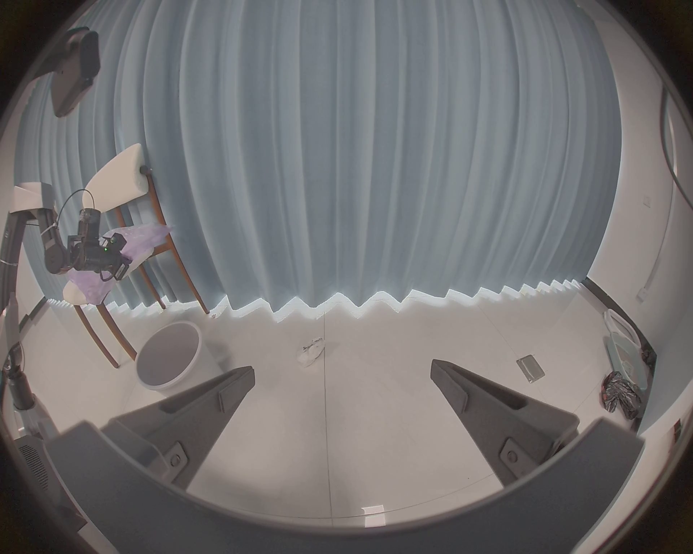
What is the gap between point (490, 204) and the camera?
615 mm

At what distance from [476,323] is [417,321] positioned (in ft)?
0.95

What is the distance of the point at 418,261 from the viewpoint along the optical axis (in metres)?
0.75

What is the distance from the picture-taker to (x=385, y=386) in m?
0.55

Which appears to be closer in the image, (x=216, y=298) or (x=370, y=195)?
(x=370, y=195)

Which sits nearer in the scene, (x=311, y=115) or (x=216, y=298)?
(x=311, y=115)

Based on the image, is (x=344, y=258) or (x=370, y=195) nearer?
(x=370, y=195)

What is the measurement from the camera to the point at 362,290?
77.9cm

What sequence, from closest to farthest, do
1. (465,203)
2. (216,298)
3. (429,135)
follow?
(429,135), (465,203), (216,298)

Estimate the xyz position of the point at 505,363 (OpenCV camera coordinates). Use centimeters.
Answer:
(62.7, 33.4, 55.5)

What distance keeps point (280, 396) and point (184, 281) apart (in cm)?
72.4

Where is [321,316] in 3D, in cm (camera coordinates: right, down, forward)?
(-10.8, 16.9, 81.8)

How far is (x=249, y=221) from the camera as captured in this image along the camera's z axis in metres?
0.56

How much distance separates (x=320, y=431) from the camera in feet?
1.42

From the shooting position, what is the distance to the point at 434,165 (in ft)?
1.74

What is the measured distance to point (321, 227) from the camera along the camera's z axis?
65.5cm

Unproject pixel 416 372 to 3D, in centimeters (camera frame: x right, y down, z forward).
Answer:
(24.1, 32.6, 57.9)

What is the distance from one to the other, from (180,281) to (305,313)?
66.3 centimetres

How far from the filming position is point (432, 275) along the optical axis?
0.81 meters

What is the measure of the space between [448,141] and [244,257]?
2.928 ft

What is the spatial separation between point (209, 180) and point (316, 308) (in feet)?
2.22

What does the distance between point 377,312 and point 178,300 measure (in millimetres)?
1065

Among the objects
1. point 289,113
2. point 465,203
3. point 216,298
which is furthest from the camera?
point 216,298
